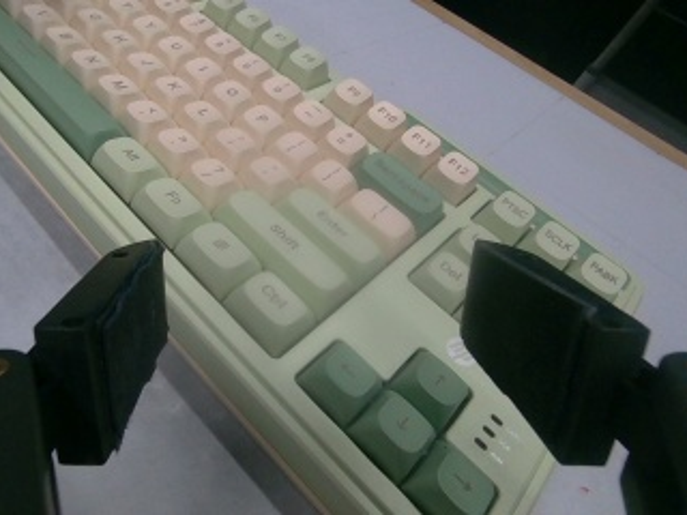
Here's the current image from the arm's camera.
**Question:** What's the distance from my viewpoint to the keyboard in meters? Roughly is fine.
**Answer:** roughly 0.18 metres

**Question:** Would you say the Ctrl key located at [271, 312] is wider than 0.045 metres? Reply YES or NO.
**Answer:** NO

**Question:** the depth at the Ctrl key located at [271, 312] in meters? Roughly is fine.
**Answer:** roughly 0.13 metres

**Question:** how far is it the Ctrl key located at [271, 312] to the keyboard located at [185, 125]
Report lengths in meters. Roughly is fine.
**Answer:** roughly 0.09 metres

